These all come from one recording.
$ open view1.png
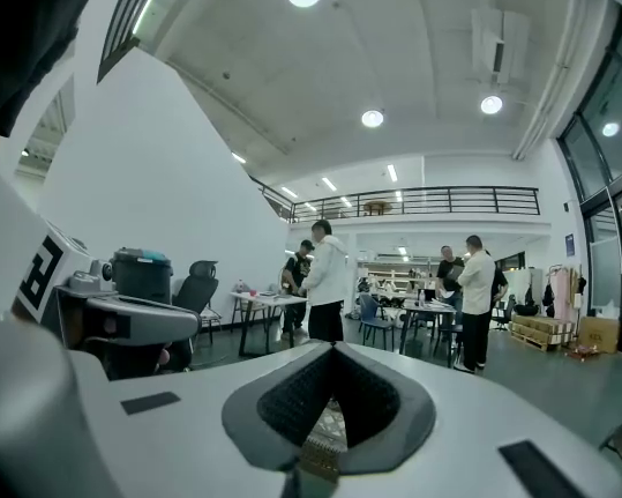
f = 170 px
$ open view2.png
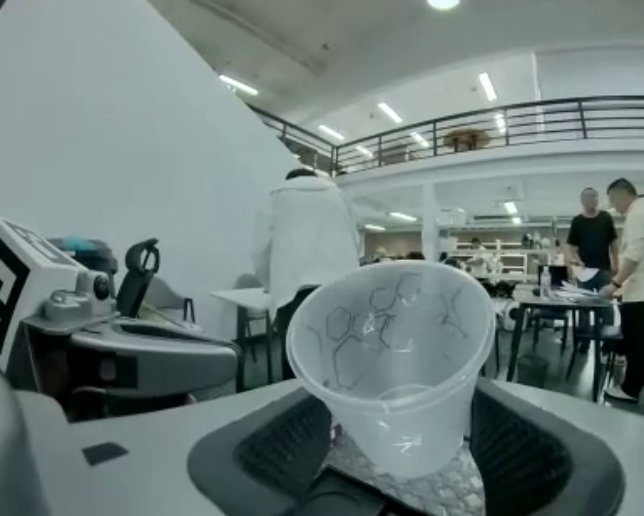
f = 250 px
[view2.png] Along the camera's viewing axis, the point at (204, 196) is eight feet out.
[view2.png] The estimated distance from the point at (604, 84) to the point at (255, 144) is seventeen feet.
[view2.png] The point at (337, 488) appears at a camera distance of one foot.
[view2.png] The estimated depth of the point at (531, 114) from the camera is nine feet.
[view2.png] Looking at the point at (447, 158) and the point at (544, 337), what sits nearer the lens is the point at (544, 337).
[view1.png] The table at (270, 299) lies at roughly five feet from the camera.
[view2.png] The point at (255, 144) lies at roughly nine feet from the camera.
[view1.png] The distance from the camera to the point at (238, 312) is nine feet.
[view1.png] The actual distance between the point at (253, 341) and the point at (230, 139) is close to twenty-three feet.
